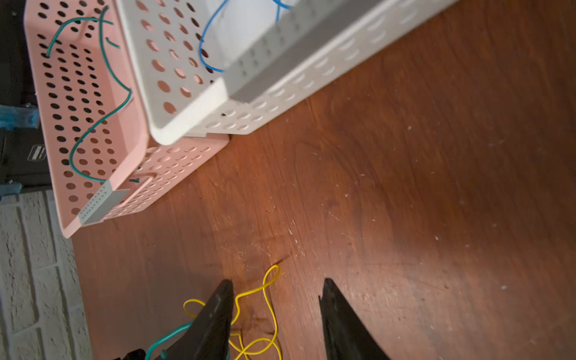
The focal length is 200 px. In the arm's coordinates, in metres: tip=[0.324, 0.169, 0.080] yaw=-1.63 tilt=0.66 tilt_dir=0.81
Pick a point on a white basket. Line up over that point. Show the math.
White basket: pixel (280, 60)
Going straight down, the gripper lands at: (324, 244)
Error right in the image ≈ 0.007 m, ignoring height (the point only appears left of the landing spot because of the viewpoint)
Error up in the image ≈ 0.093 m
Image right, in the arm's axes = (cos(yaw), sin(yaw)) = (cos(-1.63), sin(-1.63)) = (-0.059, -0.998)
Image up, in the arm's axes = (-sin(yaw), cos(yaw)) = (0.998, -0.059)
Move = error right × image right + error up × image up = 0.007 × (-0.059, -0.998) + 0.093 × (0.998, -0.059) = (0.092, -0.012) m
Target = tip + move = (0.324, 0.169) + (0.092, -0.012) = (0.416, 0.157) m
Length of the move = √(0.092² + (-0.012)²) = 0.093 m
Already lined up (within 0.02 m)? 0.093 ≥ 0.02, so no
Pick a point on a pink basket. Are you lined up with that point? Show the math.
Pink basket: pixel (79, 93)
Going straight down, the gripper lands at: (324, 244)
Error right in the image ≈ -0.335 m
Error up in the image ≈ 0.146 m
Image right, in the arm's axes = (cos(yaw), sin(yaw)) = (cos(-1.63), sin(-1.63)) = (-0.059, -0.998)
Image up, in the arm's axes = (-sin(yaw), cos(yaw)) = (0.998, -0.059)
Move = error right × image right + error up × image up = -0.335 × (-0.059, -0.998) + 0.146 × (0.998, -0.059) = (0.165, 0.326) m
Target = tip + move = (0.324, 0.169) + (0.165, 0.326) = (0.489, 0.495) m
Length of the move = √(0.165² + 0.326²) = 0.365 m
Lined up (within 0.02 m)? 0.365 ≥ 0.02, so no
